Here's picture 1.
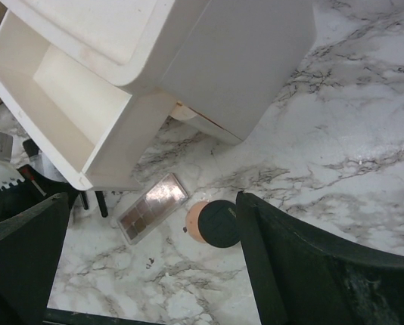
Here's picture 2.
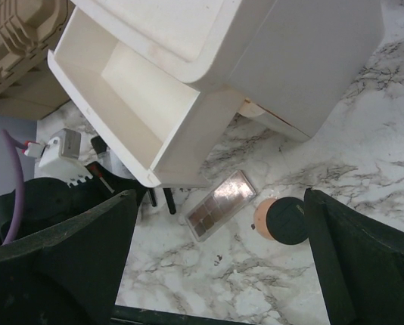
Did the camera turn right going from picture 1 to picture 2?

no

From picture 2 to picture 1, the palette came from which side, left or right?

right

